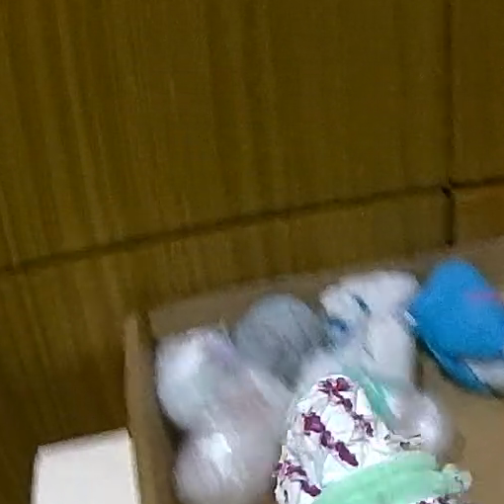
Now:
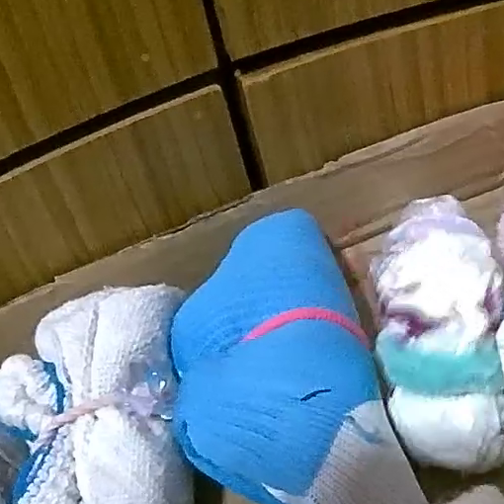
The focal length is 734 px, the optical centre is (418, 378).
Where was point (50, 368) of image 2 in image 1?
[355, 297]
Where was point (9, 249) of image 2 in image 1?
[319, 248]
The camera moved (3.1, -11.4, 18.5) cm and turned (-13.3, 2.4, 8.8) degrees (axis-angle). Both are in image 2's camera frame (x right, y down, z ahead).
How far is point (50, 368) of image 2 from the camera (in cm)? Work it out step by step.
In image 1: (355, 297)
Lens distortion: too large to triangulate
Depth ≈ 17.0 cm
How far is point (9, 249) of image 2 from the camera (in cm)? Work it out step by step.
In image 1: (319, 248)
Lens distortion: too large to triangulate
Depth ≈ 18.8 cm
